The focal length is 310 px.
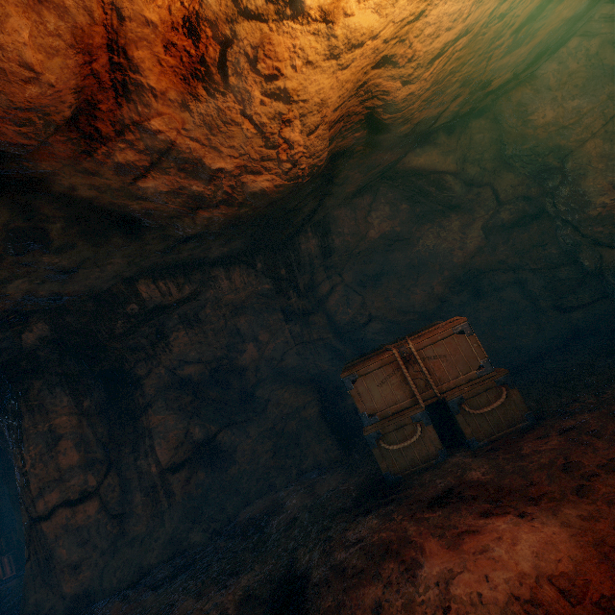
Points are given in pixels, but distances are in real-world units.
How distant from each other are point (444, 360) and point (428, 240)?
14.4 feet

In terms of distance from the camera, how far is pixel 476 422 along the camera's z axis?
14.3 feet

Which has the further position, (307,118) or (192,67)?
(307,118)

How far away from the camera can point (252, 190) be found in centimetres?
423

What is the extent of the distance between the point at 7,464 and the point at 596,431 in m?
14.0

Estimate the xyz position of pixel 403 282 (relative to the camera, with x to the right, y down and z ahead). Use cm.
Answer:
(257, -68, 825)

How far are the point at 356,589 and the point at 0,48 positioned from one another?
487 cm

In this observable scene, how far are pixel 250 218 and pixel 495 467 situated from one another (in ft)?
16.0

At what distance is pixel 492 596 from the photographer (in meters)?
2.18

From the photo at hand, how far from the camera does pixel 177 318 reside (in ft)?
24.0

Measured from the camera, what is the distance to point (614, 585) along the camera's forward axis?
6.45 ft

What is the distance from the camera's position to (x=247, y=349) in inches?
340

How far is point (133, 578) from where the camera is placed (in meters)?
5.09

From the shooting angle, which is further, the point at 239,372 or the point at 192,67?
the point at 239,372

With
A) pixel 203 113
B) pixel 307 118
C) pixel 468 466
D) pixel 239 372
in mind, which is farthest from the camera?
pixel 239 372

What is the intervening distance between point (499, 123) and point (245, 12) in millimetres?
5825

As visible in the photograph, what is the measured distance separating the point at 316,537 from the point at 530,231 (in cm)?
744

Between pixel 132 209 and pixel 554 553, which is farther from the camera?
pixel 132 209

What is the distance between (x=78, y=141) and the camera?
304cm

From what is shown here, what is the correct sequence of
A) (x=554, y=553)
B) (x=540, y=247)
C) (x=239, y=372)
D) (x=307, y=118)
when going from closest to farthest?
1. (x=554, y=553)
2. (x=307, y=118)
3. (x=540, y=247)
4. (x=239, y=372)

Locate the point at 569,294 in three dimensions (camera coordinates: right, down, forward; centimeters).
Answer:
(572, -28, 672)

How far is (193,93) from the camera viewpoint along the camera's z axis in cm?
297

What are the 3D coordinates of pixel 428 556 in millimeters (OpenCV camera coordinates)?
(1071, 2214, 2730)
